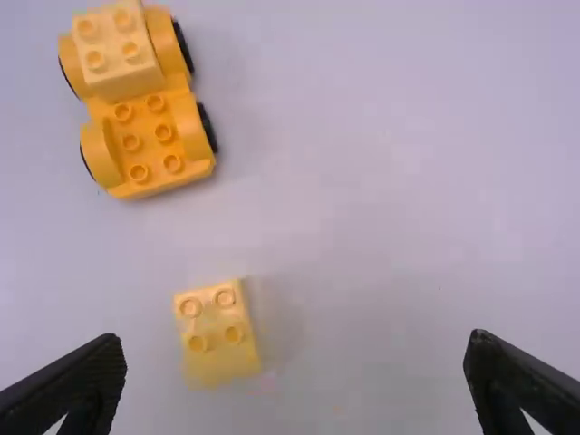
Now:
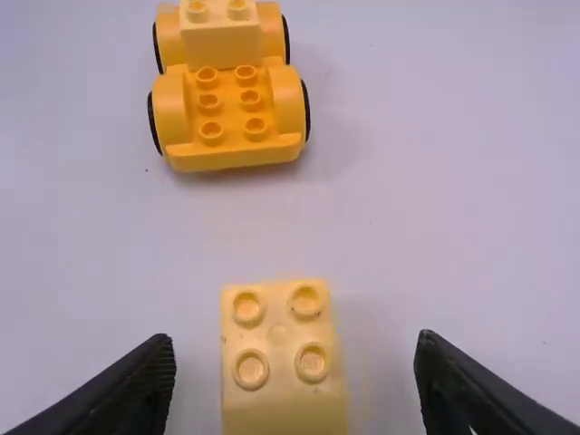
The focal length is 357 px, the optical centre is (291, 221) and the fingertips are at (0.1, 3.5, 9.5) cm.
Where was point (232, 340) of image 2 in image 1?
[183, 328]
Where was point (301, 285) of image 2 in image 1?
[220, 289]
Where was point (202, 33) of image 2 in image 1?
[106, 81]
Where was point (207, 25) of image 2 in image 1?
[109, 75]
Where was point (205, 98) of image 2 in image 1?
[126, 139]
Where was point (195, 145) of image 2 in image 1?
[129, 184]
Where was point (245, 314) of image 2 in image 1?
[188, 312]
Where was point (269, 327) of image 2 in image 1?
[205, 316]
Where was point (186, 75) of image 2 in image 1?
[105, 116]
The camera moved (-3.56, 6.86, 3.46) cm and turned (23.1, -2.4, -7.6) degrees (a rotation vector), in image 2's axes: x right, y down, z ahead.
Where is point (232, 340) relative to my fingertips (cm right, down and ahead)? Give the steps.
Same point in image 1: (183, 328)
Lens distortion: small
Without the rotation = (183, 328) rotated by (-23.1, 2.4, 7.6) degrees = (149, 495)
Disparity in y = 495 - 340 = 155 px
Pixels from centre = 495 - 221 = 274 px
Depth = (focal length * move down - pixels from centre * move ahead) / disparity = (357 * 6.86 - 274 * 3.46) / 155 = (2449.02 - 948.04) / 155 = 1500.98 / 155 = 9.7 cm
Right of the camera = (x - centre x) * depth / focal length = (232 - 291) * 9.7 / 357 = -1.6 cm
Down from the camera = (y - centre y) * depth / focal length = (340 - 221) * 9.7 / 357 = 3.2 cm
From the fingertips = (right, down, depth) - fingertips = (-1.6, 3.2, 9.7) - (0.1, 3.5, 9.5) = (-1.7, -0.3, 0.2) cm
Would closing now pinch that exact spot? yes
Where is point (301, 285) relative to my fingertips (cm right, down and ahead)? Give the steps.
Same point in image 1: (220, 289)
Lens distortion: small
Without the rotation = (220, 289) rotated by (-23.1, 2.4, 7.6) degrees = (204, 447)
Disparity in y = 447 - 285 = 162 px
Pixels from centre = 447 - 221 = 226 px
Depth = (focal length * move down - pixels from centre * move ahead) / disparity = (357 * 6.86 - 226 * 3.46) / 162 = (2449.02 - 781.96) / 162 = 1667.06 / 162 = 10.3 cm
Right of the camera = (x - centre x) * depth / focal length = (301 - 291) * 10.3 / 357 = 0.3 cm
Down from the camera = (y - centre y) * depth / focal length = (285 - 221) * 10.3 / 357 = 1.8 cm
From the fingertips = (right, down, depth) - fingertips = (0.3, 1.8, 10.3) - (0.1, 3.5, 9.5) = (0.2, -1.7, 0.8) cm
Would closing now pinch that exact spot? maybe
